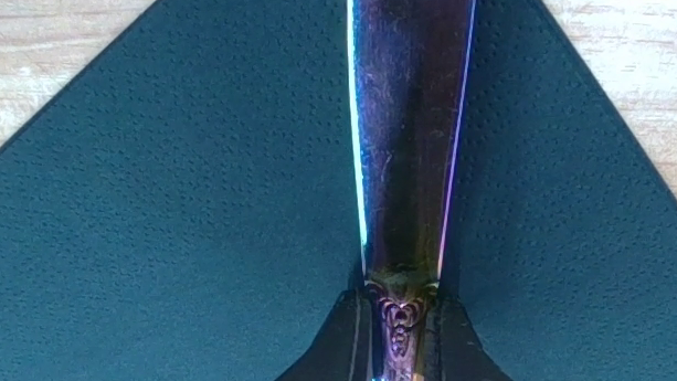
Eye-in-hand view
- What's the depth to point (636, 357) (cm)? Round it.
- Its depth is about 15 centimeters.
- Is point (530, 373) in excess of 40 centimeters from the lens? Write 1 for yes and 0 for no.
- 0
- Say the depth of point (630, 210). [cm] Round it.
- That's 13 centimeters.
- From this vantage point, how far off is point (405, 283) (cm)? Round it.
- Maybe 13 centimeters.
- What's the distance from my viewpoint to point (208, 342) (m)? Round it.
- I'd say 0.17 meters.
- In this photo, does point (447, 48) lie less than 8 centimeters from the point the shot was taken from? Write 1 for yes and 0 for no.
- 0
